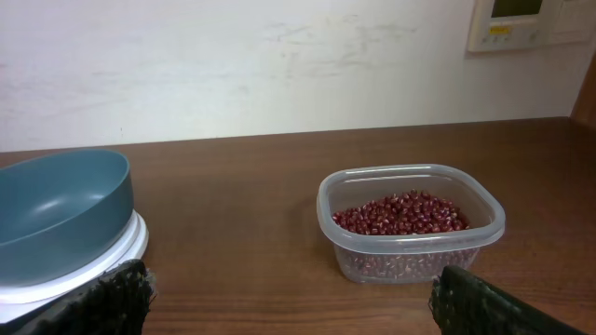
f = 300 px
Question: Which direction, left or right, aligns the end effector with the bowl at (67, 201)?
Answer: left

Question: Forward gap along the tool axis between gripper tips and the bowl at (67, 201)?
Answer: about 23.5 cm

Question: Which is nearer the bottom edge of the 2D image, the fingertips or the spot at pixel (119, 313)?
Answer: the spot at pixel (119, 313)

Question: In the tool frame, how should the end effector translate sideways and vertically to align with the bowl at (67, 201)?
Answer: left 27.5 cm / down 11.5 cm

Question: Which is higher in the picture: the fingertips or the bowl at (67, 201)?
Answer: the bowl at (67, 201)

